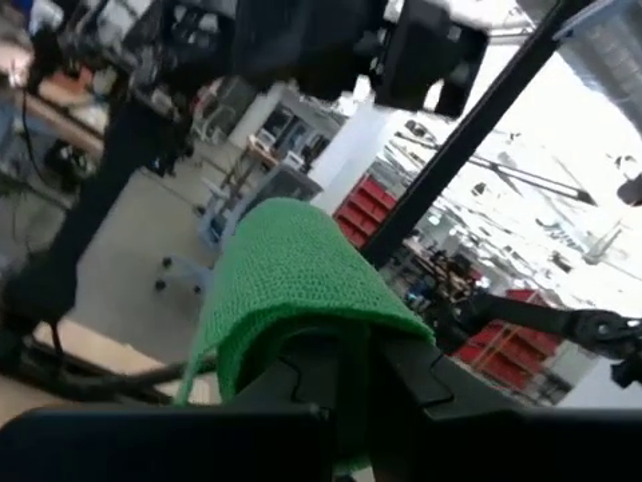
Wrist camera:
Comparing how far the spot at pixel x=113, y=135 and the spot at pixel x=256, y=346 are from the camera, the nearer is the spot at pixel x=256, y=346.
From the camera's viewpoint, the farther of the spot at pixel x=7, y=44 and the spot at pixel x=201, y=275 is the spot at pixel x=201, y=275.
In this photo, of the spot at pixel x=379, y=331 and the spot at pixel x=126, y=267, the one closer to the camera is the spot at pixel x=379, y=331.
Measured from the camera, the spot at pixel x=590, y=60 is 2.79 m away.
